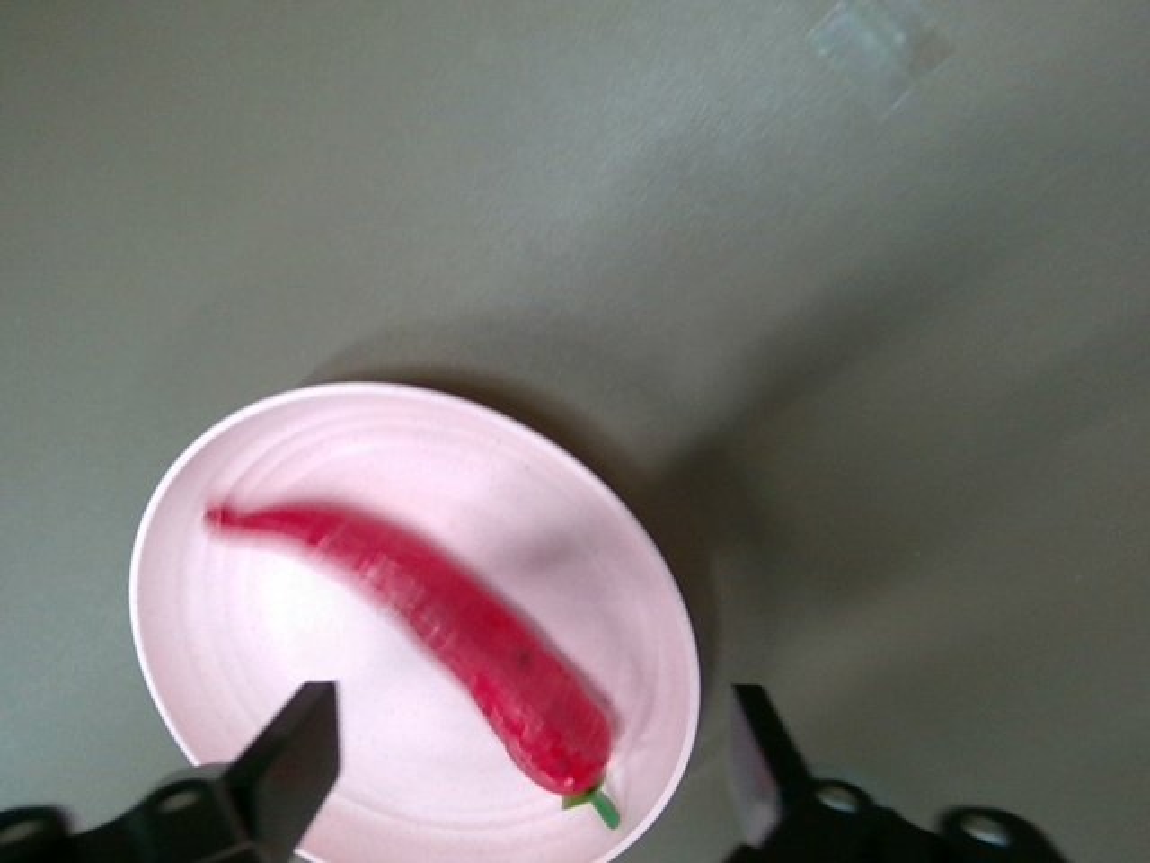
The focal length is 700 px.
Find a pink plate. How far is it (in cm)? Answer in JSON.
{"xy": [238, 621], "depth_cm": 25.7}
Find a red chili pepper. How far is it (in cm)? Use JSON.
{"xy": [541, 711], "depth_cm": 22.4}
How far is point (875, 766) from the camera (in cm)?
24.3
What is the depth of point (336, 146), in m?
0.209
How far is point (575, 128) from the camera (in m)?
0.196
